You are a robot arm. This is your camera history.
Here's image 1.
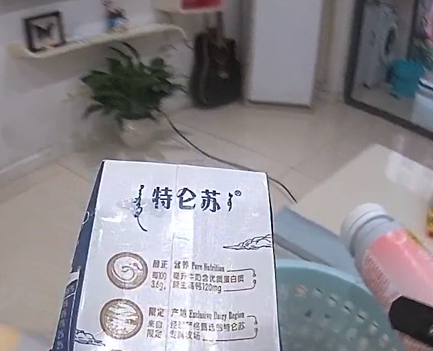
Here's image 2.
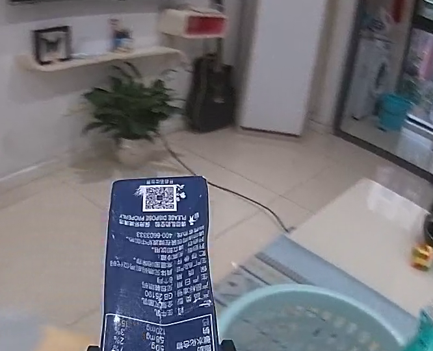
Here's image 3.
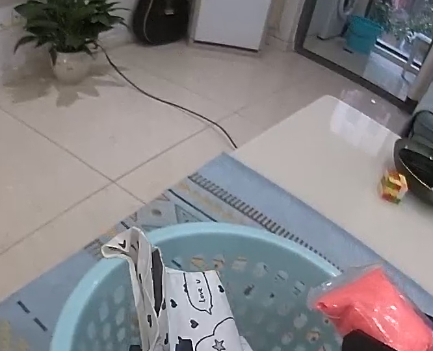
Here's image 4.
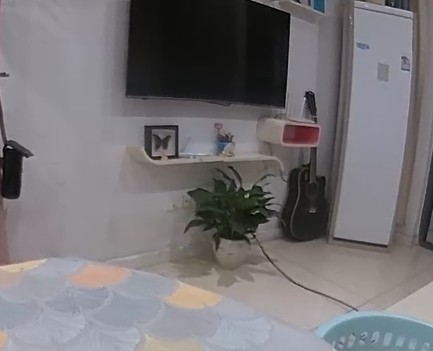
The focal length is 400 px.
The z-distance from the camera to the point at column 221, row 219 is 2.02 m.
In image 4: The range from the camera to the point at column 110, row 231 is 1.89 m.
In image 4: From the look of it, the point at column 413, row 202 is 2.80 m from the camera.
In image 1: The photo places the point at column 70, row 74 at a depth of 1.80 m.
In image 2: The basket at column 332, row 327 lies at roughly 0.49 m from the camera.
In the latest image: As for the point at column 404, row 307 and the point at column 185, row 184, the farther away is the point at column 185, row 184.
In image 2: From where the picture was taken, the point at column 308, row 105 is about 2.71 m away.
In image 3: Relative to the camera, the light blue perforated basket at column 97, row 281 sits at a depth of 0.27 m.
